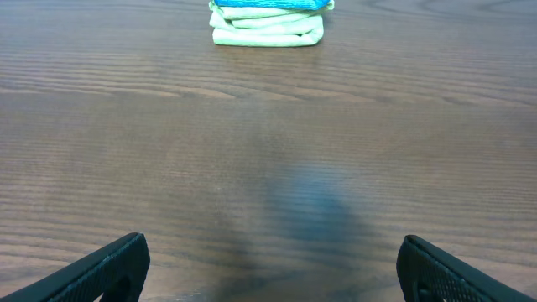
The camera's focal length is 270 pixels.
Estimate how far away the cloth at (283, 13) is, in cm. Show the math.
Actual span ≈ 13.3 cm
Edges: (220, 15), (320, 13)
Span in pixels = √((320 − 220)² + (15 − 13)²) = 100 px
Depth = focal length × actual span ÷ span in pixels = 270 × 13.3 ÷ 100 = 35.9 cm
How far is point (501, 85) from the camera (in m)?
0.328
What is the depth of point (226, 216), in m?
0.217
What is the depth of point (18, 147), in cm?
25.5
